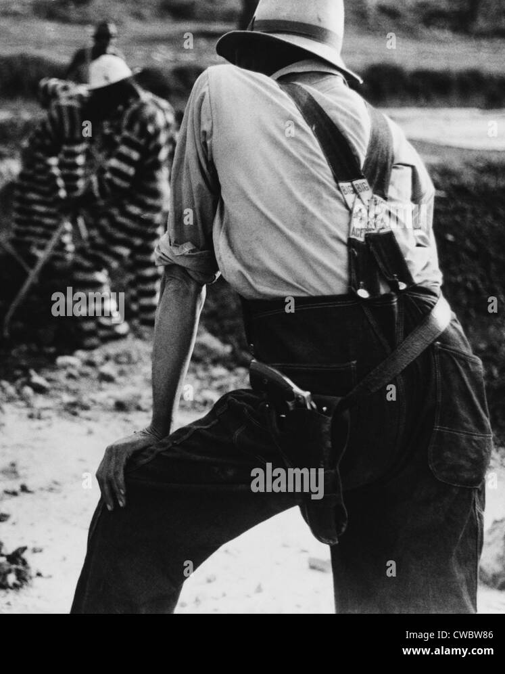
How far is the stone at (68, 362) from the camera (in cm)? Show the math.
Edges: (55, 362), (82, 362)
Physical size ≈ 14.5 cm
Apparent size = 82 − 55 = 27 px
Focal length ≈ 1190 px
Distance = focal length × physical size / apparent size = 1190 × 14.5 / 27 = 639.1 cm
